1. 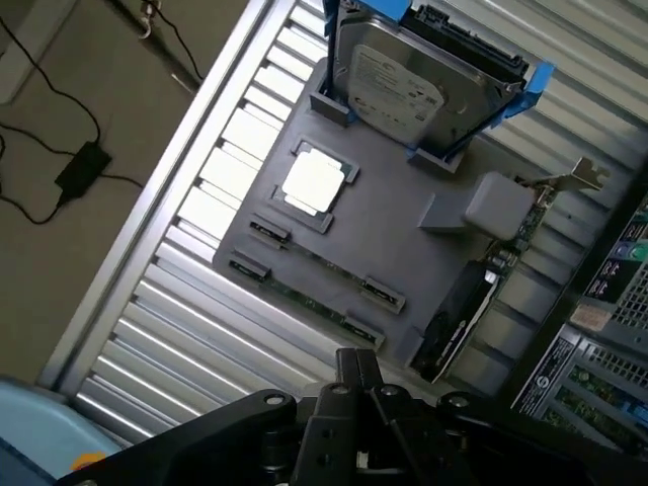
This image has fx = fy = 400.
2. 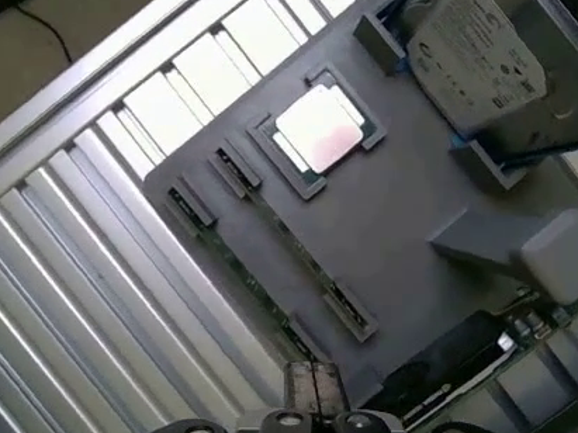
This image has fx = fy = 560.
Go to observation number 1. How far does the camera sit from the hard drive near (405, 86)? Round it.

Approximately 24 centimetres.

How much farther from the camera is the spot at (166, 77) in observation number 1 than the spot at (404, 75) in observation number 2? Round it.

87 centimetres.

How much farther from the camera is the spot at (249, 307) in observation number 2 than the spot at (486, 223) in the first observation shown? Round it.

15 centimetres.

